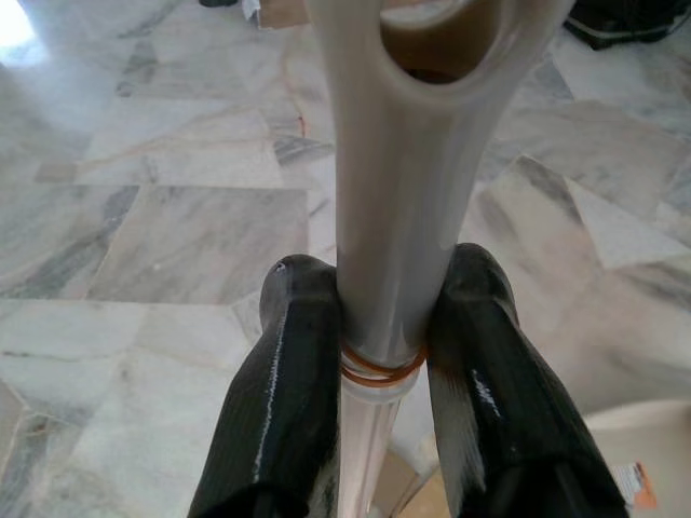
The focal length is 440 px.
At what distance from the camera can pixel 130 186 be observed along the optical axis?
1.042 meters

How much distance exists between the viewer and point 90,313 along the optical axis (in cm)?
87.3

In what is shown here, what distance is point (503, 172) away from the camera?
42.26 inches

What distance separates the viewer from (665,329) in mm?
881

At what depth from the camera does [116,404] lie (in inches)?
30.72

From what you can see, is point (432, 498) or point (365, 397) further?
point (432, 498)

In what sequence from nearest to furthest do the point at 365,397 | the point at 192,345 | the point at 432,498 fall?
the point at 365,397, the point at 432,498, the point at 192,345

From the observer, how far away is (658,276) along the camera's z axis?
36.84 inches

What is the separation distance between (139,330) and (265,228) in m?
0.332

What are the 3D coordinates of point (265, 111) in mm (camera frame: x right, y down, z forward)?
(-234, -398, 1179)

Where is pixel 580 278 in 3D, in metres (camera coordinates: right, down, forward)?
(0.485, 0.043, 0.927)

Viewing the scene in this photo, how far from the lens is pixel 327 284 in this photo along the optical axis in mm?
87

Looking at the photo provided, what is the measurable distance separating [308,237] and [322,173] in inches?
7.50

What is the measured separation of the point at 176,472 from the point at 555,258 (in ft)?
2.778

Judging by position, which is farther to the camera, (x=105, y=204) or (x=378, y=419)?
(x=105, y=204)

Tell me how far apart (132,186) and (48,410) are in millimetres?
520

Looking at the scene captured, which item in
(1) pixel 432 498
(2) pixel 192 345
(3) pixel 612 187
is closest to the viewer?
(1) pixel 432 498

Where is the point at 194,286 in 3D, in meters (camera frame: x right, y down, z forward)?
(-0.326, 0.057, 0.907)

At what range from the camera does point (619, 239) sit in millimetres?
981

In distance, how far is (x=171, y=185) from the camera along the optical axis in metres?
1.046

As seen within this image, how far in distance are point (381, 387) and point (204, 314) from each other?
836 millimetres

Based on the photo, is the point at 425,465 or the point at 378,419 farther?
the point at 425,465

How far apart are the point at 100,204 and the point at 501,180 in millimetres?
951
